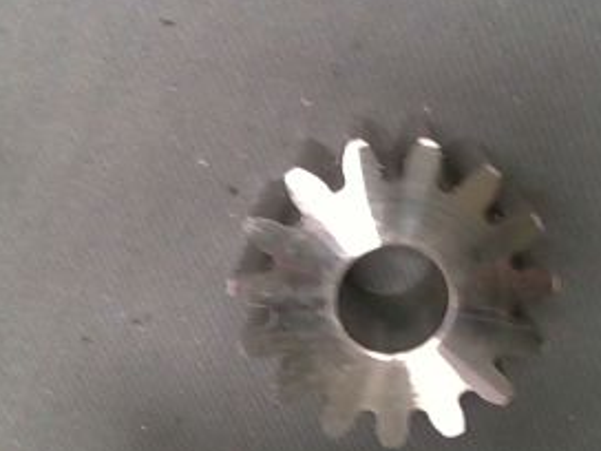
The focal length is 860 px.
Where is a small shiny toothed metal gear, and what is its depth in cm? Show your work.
Pixel: (387, 297)
Endpoints: (308, 394), (496, 171)
Size in the image = √((496 - 308)² + (394 - 171)²) = 292 px
Actual size ≈ 3.8 cm
Depth = focal length · actual size / size in the image = 860 · 3.8 / 292 = 11.2 cm
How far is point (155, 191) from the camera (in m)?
0.128
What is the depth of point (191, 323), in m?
0.134
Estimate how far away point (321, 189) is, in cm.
10.6
